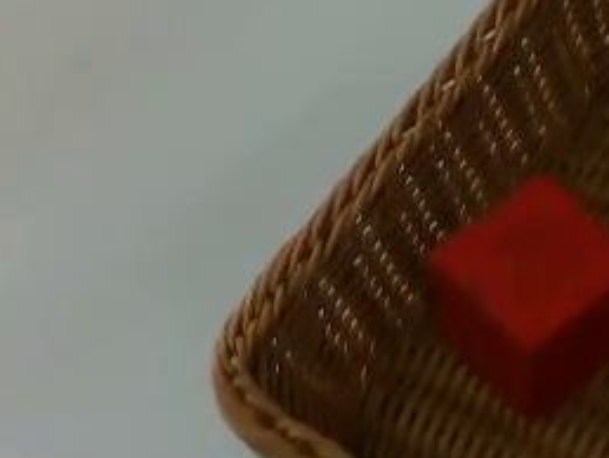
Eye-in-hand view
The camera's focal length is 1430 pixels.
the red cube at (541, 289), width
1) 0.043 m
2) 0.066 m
2
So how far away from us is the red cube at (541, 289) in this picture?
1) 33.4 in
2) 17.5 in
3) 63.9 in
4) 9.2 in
2
